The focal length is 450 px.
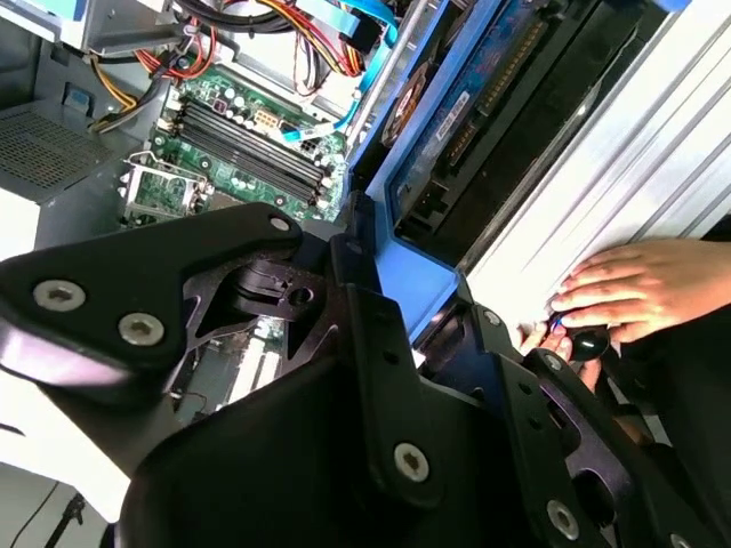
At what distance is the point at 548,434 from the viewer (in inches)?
3.39

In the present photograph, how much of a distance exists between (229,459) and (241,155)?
1.235 ft

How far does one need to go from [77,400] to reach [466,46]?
0.474 ft

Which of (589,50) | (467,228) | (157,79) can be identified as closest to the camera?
(589,50)

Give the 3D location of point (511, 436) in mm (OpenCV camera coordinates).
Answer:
(27, 30, 81)

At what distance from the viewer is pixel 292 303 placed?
0.113 metres

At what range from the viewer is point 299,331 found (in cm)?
11.4

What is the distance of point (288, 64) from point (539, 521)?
0.387 m

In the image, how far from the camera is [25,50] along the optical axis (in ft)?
1.188

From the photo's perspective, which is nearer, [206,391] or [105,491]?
[105,491]

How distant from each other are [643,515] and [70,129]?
1.460 feet

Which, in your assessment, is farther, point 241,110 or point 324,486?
point 241,110

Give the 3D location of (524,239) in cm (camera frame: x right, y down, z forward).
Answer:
(16.6, -3.4, 46.5)

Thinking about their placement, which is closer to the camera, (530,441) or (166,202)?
(530,441)

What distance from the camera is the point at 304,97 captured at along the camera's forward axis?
380mm

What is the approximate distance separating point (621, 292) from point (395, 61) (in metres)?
0.328

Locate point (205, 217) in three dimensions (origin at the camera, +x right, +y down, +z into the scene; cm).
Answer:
(-3.5, -1.2, 9.8)

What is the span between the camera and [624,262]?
0.442 metres

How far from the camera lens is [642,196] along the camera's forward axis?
1.434ft

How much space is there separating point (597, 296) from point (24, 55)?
55.1 cm

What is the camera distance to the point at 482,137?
0.129m

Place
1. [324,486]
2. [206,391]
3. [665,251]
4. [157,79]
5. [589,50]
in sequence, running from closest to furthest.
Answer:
[324,486] → [589,50] → [157,79] → [206,391] → [665,251]

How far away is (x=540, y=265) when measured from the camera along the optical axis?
1.573 ft
